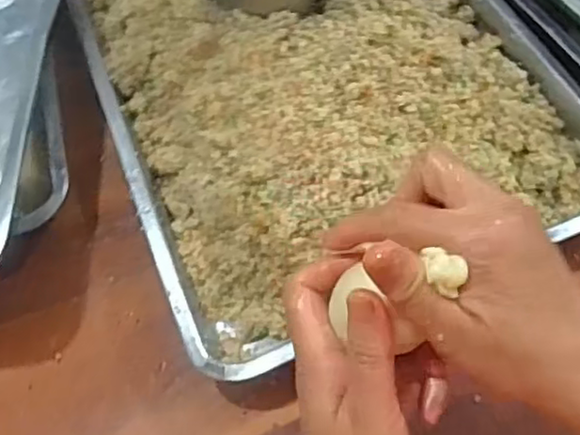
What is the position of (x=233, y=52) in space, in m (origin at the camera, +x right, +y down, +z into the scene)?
(-0.048, -0.142, 0.545)

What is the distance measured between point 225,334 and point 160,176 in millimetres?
152

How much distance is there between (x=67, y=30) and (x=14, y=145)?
17.2cm

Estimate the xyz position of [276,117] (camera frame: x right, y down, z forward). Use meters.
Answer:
(-0.010, -0.082, 0.520)

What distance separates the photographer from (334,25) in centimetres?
54.2

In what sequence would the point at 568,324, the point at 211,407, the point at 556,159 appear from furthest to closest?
the point at 556,159 > the point at 211,407 > the point at 568,324

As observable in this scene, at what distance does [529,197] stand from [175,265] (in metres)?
0.29

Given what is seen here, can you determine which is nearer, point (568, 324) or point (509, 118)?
point (568, 324)

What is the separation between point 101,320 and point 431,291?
1.084ft

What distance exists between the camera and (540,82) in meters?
0.58

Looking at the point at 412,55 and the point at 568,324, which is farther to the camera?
the point at 412,55

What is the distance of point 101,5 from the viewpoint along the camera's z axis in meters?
0.66

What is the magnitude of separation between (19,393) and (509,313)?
0.39 m

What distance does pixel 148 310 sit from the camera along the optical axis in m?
0.52

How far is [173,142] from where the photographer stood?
57.7cm

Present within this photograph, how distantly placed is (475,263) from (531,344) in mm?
41

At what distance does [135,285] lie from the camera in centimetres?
53.3

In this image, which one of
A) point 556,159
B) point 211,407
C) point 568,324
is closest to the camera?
point 568,324

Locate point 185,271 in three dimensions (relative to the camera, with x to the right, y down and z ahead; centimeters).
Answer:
(-8.1, 4.1, 51.0)

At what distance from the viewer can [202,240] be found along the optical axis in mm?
521

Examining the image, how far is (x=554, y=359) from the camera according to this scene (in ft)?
0.91

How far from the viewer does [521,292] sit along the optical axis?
276 mm

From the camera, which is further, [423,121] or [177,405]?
[423,121]
